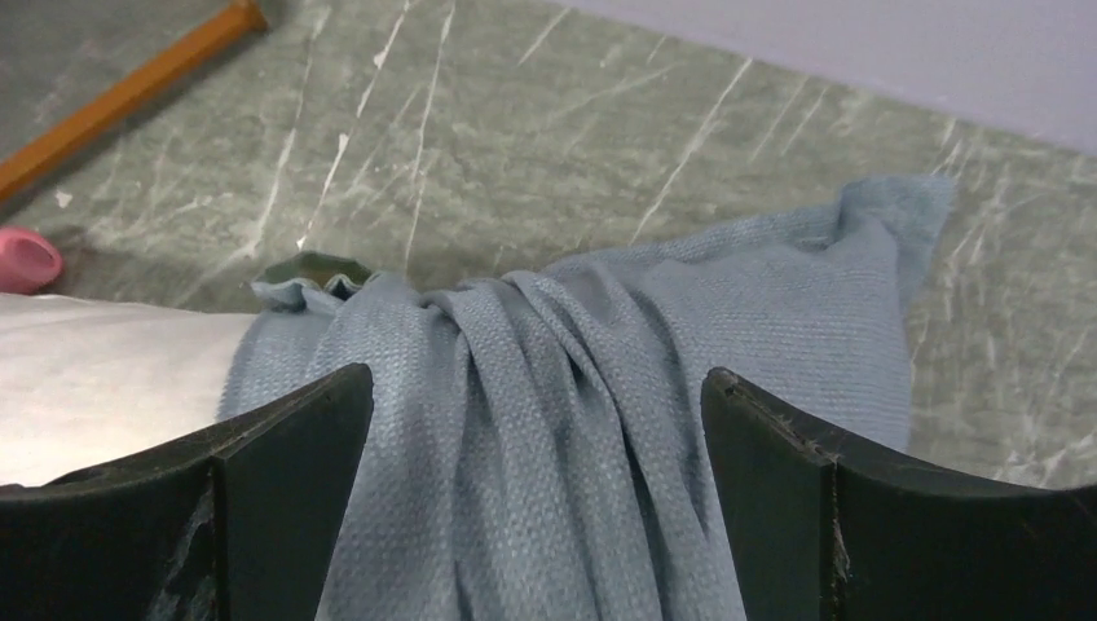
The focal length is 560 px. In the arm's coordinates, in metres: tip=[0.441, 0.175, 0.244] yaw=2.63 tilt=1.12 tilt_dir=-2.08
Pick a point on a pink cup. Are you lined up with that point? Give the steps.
Pink cup: pixel (32, 261)
Going straight down, the gripper lands at: (557, 423)
Offset right in the picture ≈ -0.352 m
Offset up in the picture ≈ 0.104 m
Picture right, in the arm's axes = (cos(yaw), sin(yaw)) = (cos(2.63), sin(2.63)) = (-0.872, 0.490)
Picture up, in the arm's axes = (-sin(yaw), cos(yaw)) = (-0.490, -0.872)
Move = offset right · picture right + offset up · picture up = -0.352 · (-0.872, 0.490) + 0.104 · (-0.490, -0.872) = (0.256, -0.263) m
Goal = tip + move = (0.441, 0.175) + (0.256, -0.263) = (0.697, -0.088) m
Distance to move = √(0.256² + (-0.263)²) = 0.367 m
Lined up (within 0.02 m)? 0.367 ≥ 0.02, so no
